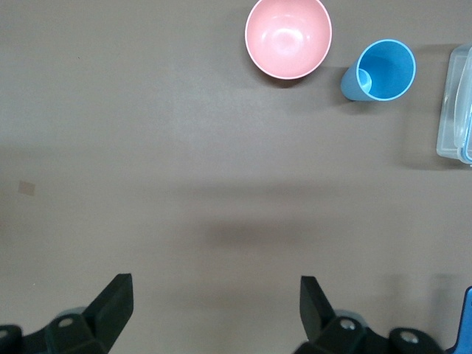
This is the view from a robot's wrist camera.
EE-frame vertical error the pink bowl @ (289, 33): Up: 26.5 centimeters
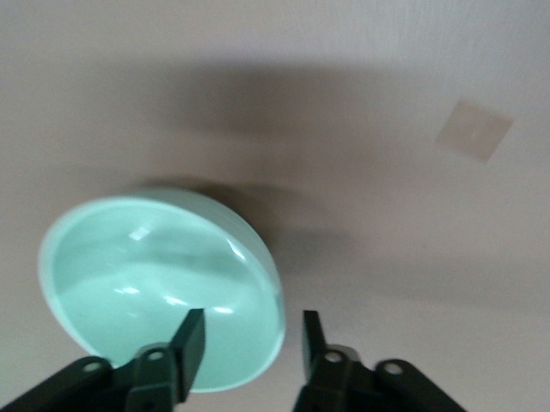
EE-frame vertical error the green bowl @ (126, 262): Up: 1.8 centimeters
